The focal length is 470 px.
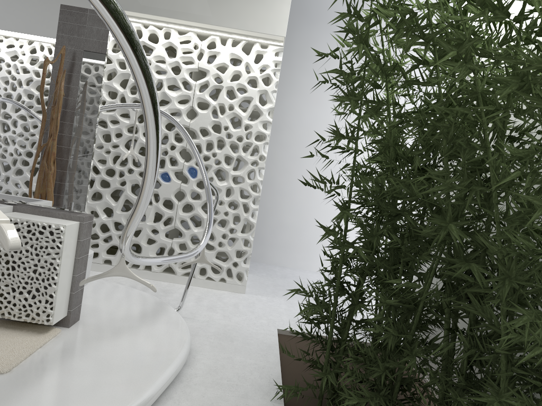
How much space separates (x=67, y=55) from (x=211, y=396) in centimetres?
268

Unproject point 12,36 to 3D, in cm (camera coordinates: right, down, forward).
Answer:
(-193, -124, 351)

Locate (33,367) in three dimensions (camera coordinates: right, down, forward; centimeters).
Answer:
(-143, 99, 283)

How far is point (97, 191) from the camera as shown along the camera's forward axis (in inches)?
230

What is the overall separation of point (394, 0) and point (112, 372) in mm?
2866

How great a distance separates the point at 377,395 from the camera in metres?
2.58

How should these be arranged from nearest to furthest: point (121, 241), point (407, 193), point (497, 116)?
point (497, 116) → point (121, 241) → point (407, 193)

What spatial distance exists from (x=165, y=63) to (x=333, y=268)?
369 cm

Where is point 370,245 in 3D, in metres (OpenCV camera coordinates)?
(0.74, 0.32, 3.51)

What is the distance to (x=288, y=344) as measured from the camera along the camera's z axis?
4.48 metres

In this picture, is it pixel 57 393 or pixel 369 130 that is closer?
pixel 57 393

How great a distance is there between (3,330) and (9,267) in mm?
445

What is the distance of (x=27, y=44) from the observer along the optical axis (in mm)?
3514

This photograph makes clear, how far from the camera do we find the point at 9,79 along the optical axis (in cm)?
353

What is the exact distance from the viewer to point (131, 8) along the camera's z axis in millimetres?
5311

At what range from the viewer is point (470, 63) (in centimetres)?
183

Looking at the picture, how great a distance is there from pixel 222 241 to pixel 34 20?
3.22 metres

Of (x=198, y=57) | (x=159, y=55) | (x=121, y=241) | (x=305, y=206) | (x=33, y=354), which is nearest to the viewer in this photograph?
(x=121, y=241)

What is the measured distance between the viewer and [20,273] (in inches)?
127

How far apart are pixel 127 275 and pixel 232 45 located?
4.23m

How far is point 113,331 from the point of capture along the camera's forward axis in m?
3.59

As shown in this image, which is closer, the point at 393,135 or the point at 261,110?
the point at 393,135
